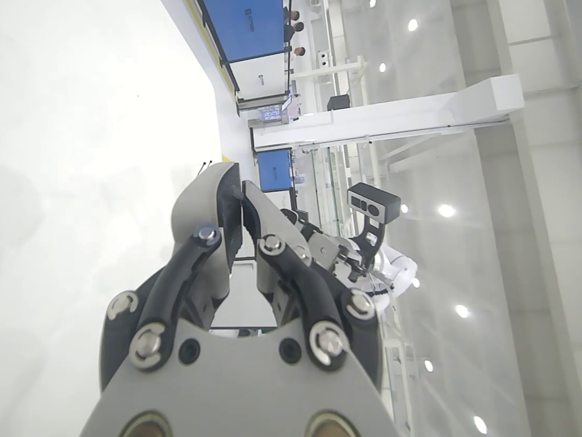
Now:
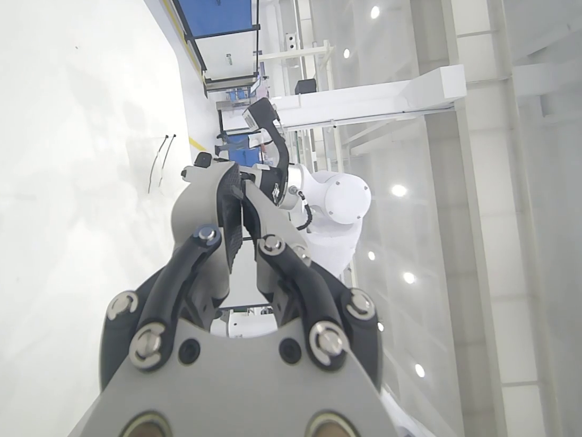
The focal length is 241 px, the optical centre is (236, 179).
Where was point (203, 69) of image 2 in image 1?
[237, 90]
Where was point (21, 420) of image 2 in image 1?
[83, 411]
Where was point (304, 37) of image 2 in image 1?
[336, 54]
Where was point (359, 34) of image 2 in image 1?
[397, 48]
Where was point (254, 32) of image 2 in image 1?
[286, 53]
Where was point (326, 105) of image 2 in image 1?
[360, 121]
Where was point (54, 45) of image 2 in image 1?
[119, 95]
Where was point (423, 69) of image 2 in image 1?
[470, 80]
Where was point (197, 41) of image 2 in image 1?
[231, 64]
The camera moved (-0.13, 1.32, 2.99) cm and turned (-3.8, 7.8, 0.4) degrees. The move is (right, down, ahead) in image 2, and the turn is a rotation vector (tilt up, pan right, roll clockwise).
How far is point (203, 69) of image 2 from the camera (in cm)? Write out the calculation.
Match in image 1: (237, 90)
Lens distortion: small
With the camera's turn undone = (237, 90) rotated by (3.8, -7.8, -0.4) degrees = (203, 71)
Shift in y = 71 - 69 = 2 px, too small to triangulate
Depth by eye ~ 316.3 cm
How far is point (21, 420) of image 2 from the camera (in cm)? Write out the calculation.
Match in image 1: (83, 411)
Lens distortion: too large to triangulate
Depth by eye ~ 15.7 cm
